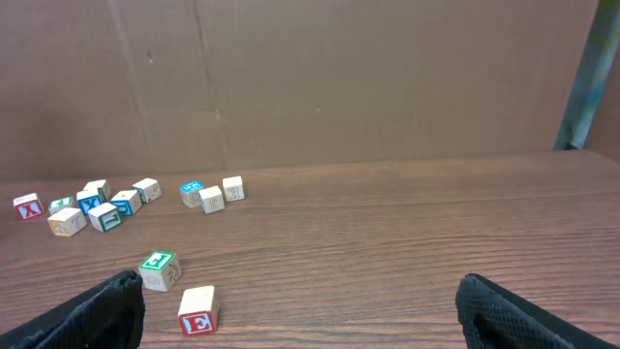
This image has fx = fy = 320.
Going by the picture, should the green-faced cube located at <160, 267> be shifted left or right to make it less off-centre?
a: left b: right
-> b
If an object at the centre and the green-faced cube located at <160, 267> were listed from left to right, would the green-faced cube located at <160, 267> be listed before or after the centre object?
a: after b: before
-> b
